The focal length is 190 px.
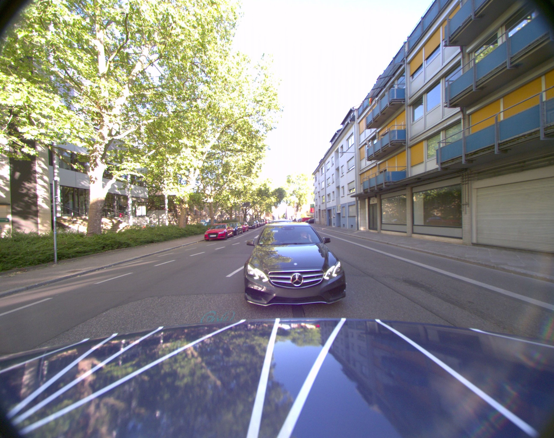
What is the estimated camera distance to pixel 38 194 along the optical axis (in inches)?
533

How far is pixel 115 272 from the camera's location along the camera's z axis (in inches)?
282

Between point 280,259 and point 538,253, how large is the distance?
9249 millimetres

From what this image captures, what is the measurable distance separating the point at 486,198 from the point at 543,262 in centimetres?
304

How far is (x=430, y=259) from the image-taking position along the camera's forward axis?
7874 mm

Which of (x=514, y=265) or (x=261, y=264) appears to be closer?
(x=261, y=264)

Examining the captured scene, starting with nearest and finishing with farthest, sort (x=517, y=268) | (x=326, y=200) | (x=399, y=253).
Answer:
(x=517, y=268) → (x=399, y=253) → (x=326, y=200)

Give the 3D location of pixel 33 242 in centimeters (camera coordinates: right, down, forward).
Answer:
(-1038, 91, 824)

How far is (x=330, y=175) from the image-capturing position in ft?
109

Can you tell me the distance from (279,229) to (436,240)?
1049cm

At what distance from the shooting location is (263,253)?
184 inches

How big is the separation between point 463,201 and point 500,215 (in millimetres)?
1456

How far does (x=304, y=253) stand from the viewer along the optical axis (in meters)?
4.11

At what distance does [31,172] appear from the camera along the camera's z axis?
13147 mm

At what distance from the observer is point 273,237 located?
5.02 meters

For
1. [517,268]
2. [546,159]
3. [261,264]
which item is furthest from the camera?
[546,159]

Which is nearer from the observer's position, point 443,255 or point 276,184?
point 443,255

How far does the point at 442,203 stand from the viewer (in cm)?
1673

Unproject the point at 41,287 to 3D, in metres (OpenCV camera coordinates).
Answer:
(-6.68, 1.87, 5.49)

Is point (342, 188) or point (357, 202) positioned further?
point (342, 188)

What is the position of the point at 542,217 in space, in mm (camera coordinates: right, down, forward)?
(8820, -136, 6500)

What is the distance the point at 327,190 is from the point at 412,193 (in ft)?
75.8

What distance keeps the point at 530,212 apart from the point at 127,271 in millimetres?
14624
